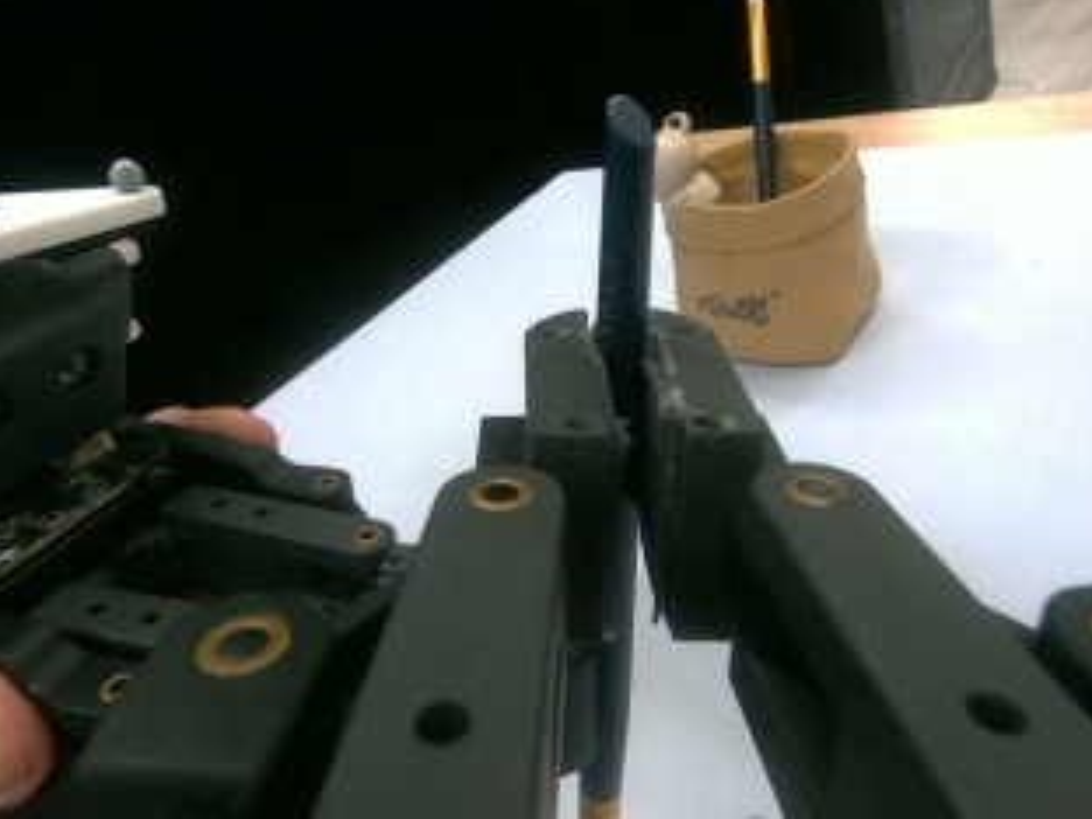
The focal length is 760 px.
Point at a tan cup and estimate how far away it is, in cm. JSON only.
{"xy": [775, 260], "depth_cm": 28.7}
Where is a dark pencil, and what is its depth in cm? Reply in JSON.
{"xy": [764, 180], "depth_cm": 31.5}
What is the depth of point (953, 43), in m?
1.745
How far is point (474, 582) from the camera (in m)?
0.061
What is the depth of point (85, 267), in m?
0.146
